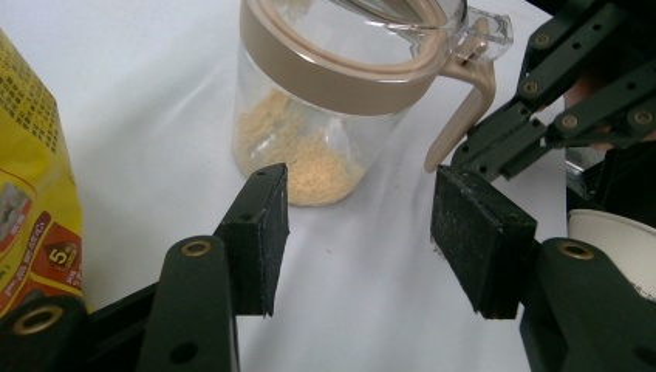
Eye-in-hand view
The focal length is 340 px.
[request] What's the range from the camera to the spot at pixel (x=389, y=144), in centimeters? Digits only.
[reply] 22.0
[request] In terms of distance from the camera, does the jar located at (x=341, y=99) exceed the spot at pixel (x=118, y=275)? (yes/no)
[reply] no
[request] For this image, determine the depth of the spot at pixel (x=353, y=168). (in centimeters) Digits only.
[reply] 15.5
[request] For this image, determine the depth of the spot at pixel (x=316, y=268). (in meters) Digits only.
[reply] 0.167
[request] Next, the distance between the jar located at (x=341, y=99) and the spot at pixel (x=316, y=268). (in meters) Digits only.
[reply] 0.092
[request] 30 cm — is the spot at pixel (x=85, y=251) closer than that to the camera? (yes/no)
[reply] yes
